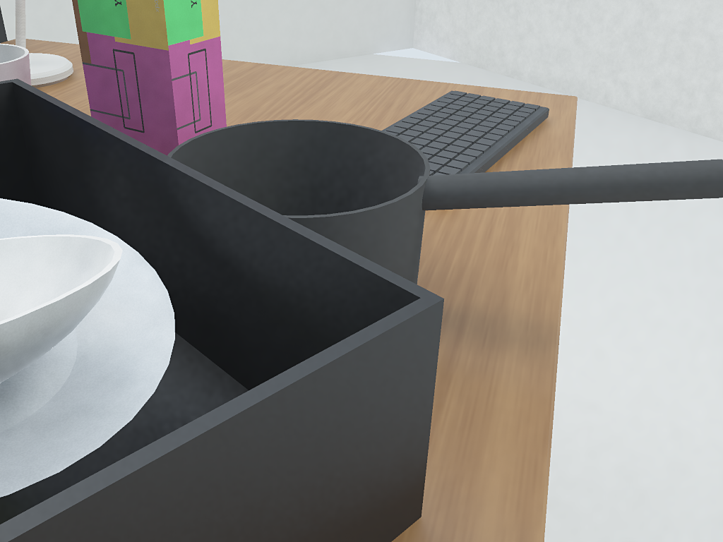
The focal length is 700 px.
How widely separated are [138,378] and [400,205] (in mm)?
179

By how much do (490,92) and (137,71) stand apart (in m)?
0.534

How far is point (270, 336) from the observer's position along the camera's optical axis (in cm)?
35.8

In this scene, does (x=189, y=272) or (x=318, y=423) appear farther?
(x=189, y=272)

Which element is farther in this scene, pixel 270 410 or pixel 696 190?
pixel 696 190

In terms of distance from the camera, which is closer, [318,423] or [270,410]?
[270,410]

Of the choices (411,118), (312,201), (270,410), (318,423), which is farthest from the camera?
(411,118)

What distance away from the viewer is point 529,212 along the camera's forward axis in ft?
2.042

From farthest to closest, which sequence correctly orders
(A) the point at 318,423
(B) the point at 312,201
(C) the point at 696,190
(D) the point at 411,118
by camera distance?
1. (D) the point at 411,118
2. (B) the point at 312,201
3. (C) the point at 696,190
4. (A) the point at 318,423

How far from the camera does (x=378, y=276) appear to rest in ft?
0.921

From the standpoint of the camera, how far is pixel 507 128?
77.0cm

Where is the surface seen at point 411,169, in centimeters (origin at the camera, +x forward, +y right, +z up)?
(48.7, 3.5, 7.0)

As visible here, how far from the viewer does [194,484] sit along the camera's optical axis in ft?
0.676

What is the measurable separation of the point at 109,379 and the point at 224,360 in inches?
3.99

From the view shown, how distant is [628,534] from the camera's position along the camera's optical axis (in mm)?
1392

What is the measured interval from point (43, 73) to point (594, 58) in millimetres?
3587

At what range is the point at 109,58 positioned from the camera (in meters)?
0.566

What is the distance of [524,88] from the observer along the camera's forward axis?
13.846 feet

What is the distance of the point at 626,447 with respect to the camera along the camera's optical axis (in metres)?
1.604

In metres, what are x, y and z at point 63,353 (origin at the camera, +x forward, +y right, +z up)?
(0.326, -0.138, -0.038)

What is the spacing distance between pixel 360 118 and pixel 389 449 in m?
0.613

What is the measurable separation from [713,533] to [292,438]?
4.765 feet

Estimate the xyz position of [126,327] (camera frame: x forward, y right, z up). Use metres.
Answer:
(0.337, -0.113, -0.027)
